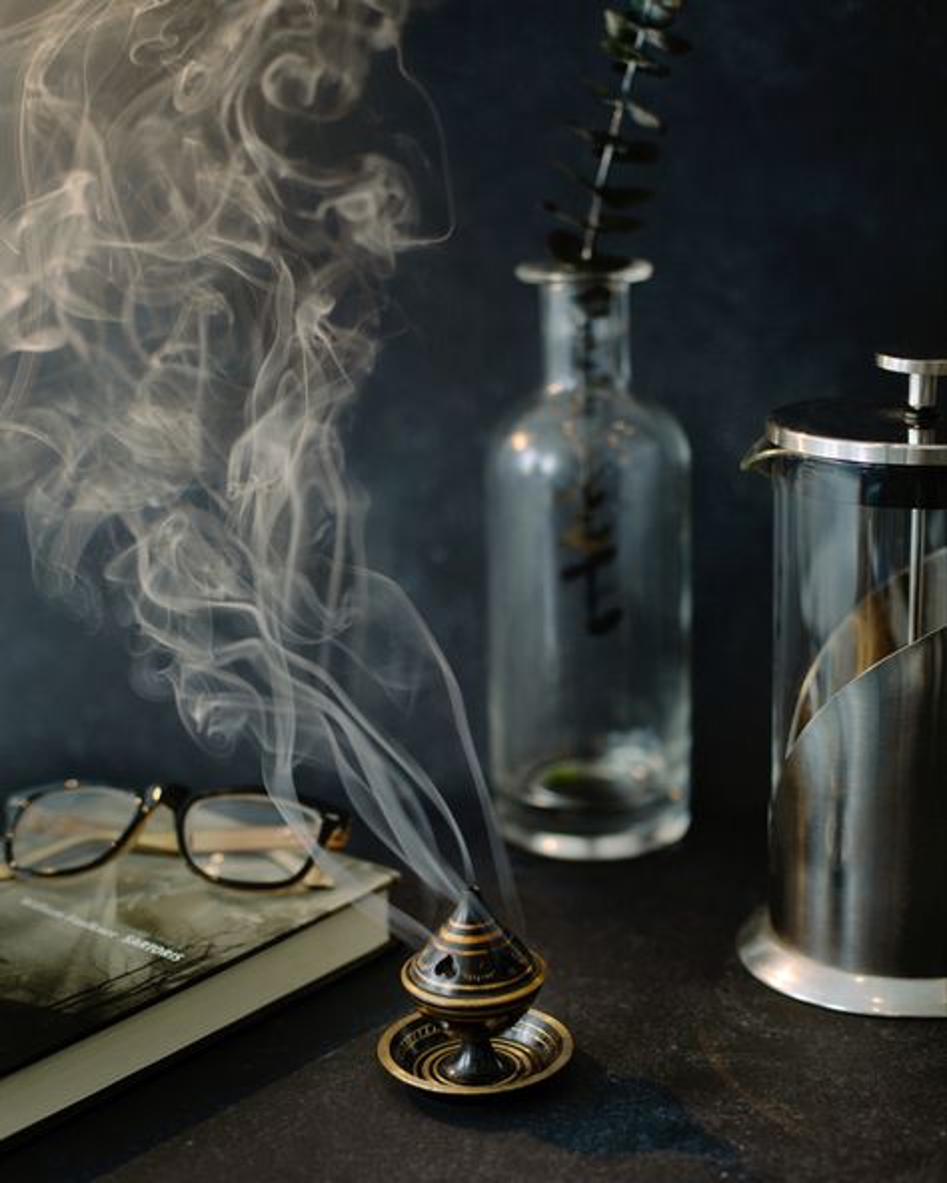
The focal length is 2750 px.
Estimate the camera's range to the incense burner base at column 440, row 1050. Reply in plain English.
From where the picture was taken, the incense burner base at column 440, row 1050 is about 93.1 centimetres away.
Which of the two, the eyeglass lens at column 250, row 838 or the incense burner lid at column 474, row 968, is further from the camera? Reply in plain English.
Between the eyeglass lens at column 250, row 838 and the incense burner lid at column 474, row 968, the greater distance from the camera belongs to the eyeglass lens.
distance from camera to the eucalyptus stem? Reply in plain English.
The z-distance from the camera to the eucalyptus stem is 108.8 centimetres.
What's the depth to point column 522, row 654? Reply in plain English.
Looking through the camera, point column 522, row 654 is about 113.3 centimetres away.
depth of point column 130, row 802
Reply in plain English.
The distance between the lens and point column 130, row 802 is 105.1 centimetres.
